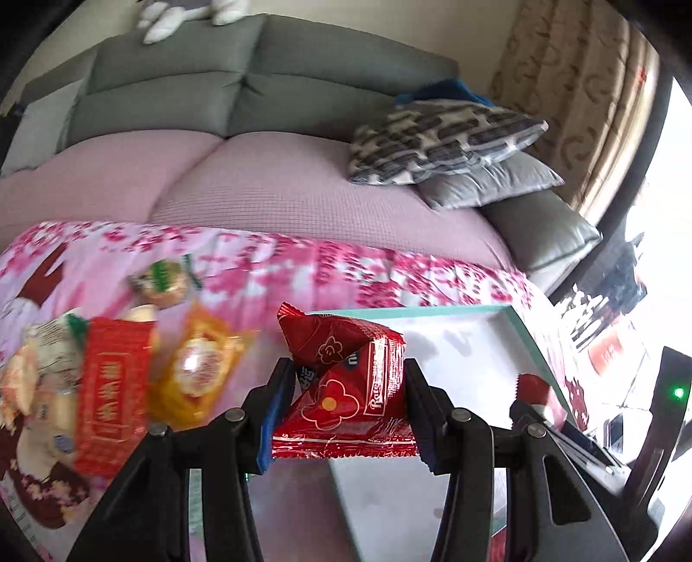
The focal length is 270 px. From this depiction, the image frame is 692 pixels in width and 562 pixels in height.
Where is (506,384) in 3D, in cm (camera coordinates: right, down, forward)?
(18.9, 10.2, 25.7)

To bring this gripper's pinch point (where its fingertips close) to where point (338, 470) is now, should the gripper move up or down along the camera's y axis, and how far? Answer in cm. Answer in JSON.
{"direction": "down", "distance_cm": 9.1}

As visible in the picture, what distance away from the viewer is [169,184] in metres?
0.418

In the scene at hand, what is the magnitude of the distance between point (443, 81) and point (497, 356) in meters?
0.679

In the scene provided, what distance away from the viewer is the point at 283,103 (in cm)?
65.0

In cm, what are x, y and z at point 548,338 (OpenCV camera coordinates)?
(33.8, 6.8, 34.2)

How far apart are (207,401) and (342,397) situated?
111 millimetres

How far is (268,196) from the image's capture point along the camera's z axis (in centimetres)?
38.3

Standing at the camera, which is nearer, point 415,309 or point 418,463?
point 418,463

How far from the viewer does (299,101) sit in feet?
2.153

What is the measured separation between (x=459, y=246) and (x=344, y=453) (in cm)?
44.1

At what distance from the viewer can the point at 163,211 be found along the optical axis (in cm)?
33.9

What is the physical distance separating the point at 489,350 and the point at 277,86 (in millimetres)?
901

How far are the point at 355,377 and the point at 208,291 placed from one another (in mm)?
208

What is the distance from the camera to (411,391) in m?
0.095

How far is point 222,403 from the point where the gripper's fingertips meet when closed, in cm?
11.3

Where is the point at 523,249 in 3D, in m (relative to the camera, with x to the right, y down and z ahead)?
(0.406, -0.108, 0.497)

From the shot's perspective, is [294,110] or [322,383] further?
[294,110]

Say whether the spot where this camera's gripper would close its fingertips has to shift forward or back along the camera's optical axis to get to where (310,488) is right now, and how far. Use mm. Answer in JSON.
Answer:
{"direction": "forward", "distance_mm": 21}

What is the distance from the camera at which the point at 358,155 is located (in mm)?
477

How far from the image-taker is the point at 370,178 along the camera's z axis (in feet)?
1.510

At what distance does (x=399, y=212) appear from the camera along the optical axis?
44.6cm

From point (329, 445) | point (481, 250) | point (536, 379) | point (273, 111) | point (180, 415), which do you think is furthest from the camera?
point (273, 111)

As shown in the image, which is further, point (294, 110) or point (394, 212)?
point (294, 110)

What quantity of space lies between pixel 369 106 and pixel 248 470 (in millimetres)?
927

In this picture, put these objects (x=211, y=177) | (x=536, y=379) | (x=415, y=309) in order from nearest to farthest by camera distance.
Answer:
1. (x=536, y=379)
2. (x=415, y=309)
3. (x=211, y=177)

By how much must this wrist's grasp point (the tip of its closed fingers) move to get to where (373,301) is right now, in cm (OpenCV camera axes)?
(3.1, -3.0, 16.2)
